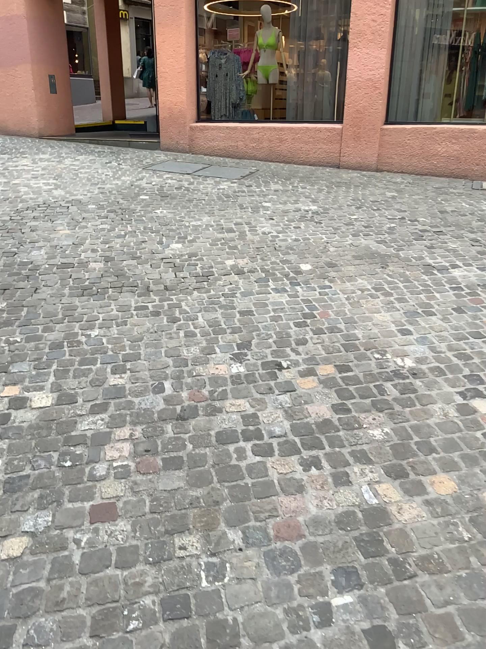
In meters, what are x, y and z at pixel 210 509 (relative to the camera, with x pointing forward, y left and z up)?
(1.90, 0.11, -0.68)

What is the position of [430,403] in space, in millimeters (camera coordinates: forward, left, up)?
(2479, -867, -394)

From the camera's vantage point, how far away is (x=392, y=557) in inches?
67.7

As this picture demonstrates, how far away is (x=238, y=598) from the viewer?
5.23 feet

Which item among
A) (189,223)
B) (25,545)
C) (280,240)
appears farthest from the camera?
(189,223)

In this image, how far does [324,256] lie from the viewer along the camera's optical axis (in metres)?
4.19

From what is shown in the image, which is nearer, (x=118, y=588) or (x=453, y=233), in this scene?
(x=118, y=588)

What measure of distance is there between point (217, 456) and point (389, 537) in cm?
71

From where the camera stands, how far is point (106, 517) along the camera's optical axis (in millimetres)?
1868

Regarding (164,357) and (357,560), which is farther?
(164,357)

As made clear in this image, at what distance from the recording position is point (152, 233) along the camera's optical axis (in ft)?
15.2

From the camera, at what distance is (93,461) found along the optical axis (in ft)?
6.97

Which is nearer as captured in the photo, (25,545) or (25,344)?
(25,545)

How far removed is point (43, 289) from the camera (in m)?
3.61

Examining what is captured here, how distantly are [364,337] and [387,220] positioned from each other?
90.6 inches

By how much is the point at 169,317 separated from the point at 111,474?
134 centimetres

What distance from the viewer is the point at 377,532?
1.81 meters

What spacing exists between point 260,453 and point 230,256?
2.27m

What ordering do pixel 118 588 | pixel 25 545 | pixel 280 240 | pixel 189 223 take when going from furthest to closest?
pixel 189 223, pixel 280 240, pixel 25 545, pixel 118 588

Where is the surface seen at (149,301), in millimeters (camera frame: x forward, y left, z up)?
(3447, 592, 100)

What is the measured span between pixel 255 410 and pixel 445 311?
1570 mm

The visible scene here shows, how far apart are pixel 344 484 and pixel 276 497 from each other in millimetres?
267

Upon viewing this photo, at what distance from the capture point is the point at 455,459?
2.13 meters
